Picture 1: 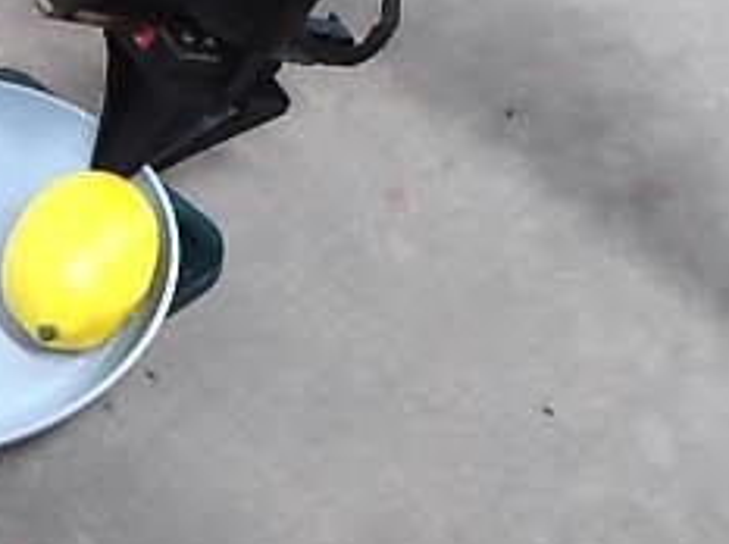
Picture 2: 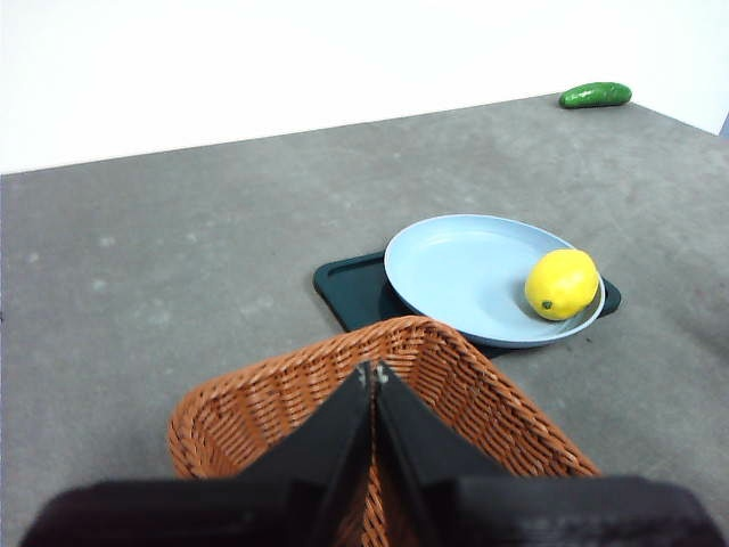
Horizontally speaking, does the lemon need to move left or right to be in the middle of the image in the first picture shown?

right

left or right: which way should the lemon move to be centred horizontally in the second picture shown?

left

